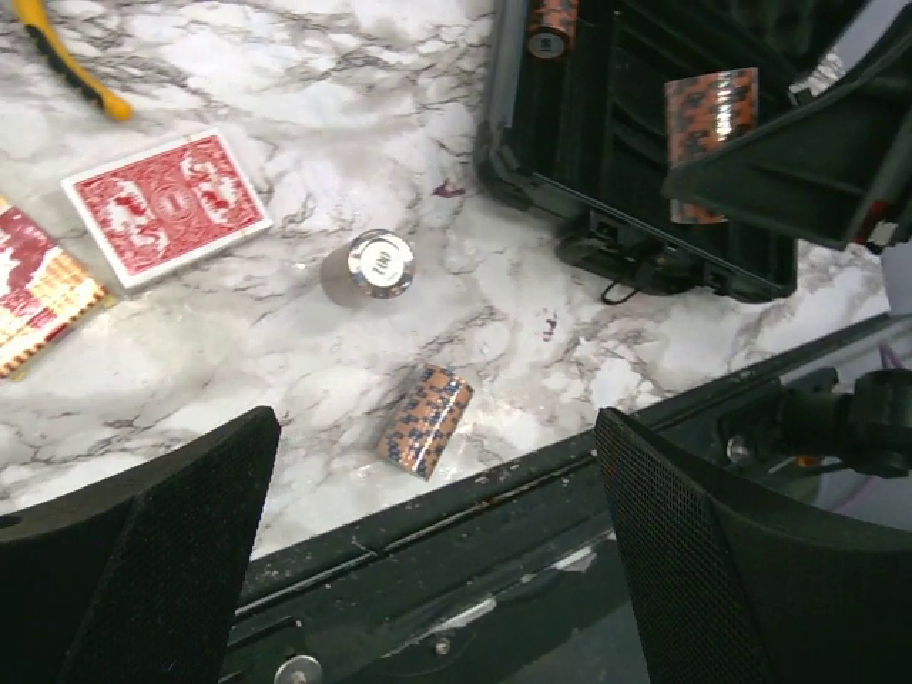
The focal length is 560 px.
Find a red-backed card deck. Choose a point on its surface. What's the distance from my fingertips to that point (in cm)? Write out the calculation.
Where the fingertips would meet: pixel (435, 419), depth ≈ 14.9 cm
Red-backed card deck: pixel (168, 204), depth ≈ 31.3 cm
Ahead = object depth − fingertip depth = 31.3 − 14.9 = 16.4 cm
Right of the fingertips ≈ -15.8 cm
Down from the fingertips ≈ -10.0 cm
Straight-line distance = √(ahead² + right² + down²) = √(16.4² + (-15.8)² + (-10.0)²) = 24.9 cm
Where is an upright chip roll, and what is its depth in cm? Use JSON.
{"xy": [368, 268], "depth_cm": 31.4}
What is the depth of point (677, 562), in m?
0.095
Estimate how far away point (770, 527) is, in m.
0.071
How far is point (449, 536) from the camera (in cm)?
40.5
